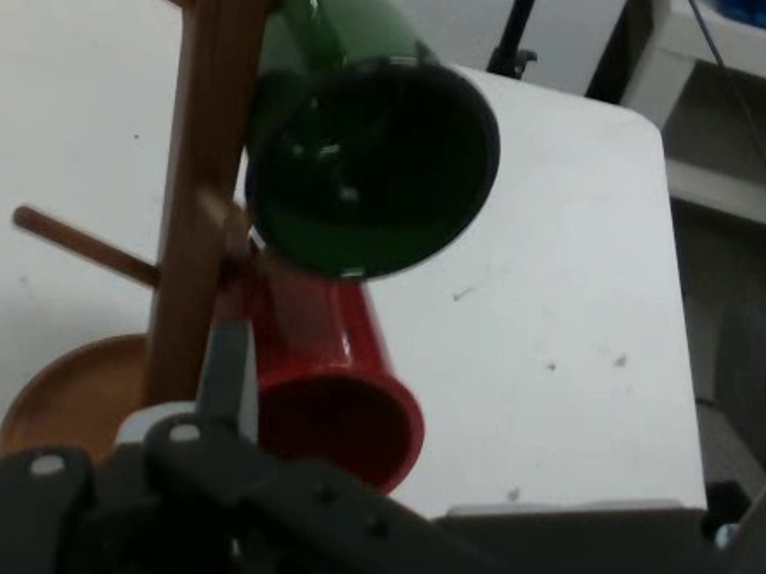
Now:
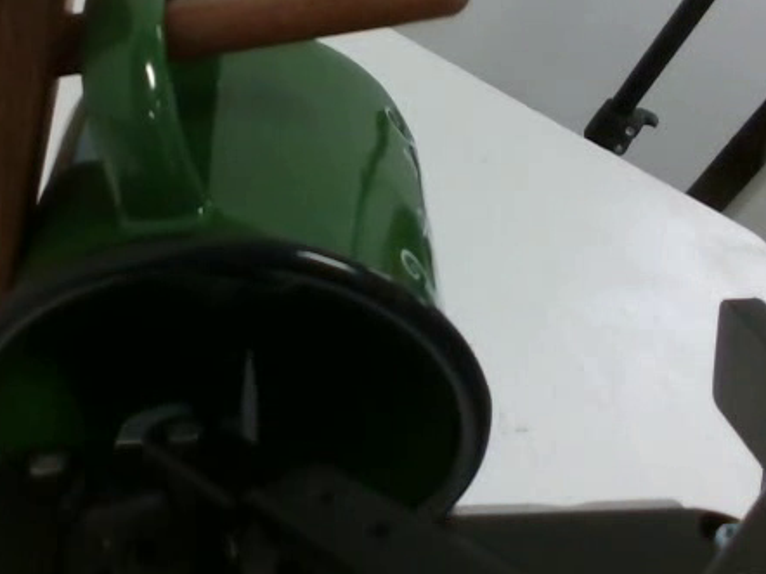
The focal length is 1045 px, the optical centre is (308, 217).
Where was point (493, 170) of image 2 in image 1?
hidden
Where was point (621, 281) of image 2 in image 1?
[544, 163]
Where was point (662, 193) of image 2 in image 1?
[556, 97]
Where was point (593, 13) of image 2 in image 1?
out of view
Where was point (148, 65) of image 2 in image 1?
out of view
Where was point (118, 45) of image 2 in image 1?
out of view
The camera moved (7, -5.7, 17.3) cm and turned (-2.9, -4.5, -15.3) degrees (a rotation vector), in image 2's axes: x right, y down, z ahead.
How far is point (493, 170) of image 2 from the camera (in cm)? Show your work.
Same point in image 1: hidden, so can't triangulate
Depth ≈ 60.5 cm
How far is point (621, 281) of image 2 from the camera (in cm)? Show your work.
Same point in image 1: (544, 163)
Lens distortion: small
Without the rotation = (544, 163) rotated by (2.9, 4.5, 15.3) degrees = (645, 186)
Shift in y = 186 − 281 = -95 px
Pixels from centre = 186 − 217 = -31 px
Depth = (focal length × move down − pixels from centre × move ahead) ÷ shift = (1045 × (-5.7) − (-31) × 17.3) ÷ (-95) = (-5956.5 − (-536.3)) ÷ (-95) = -5420.2 ÷ (-95) = 57.1 cm
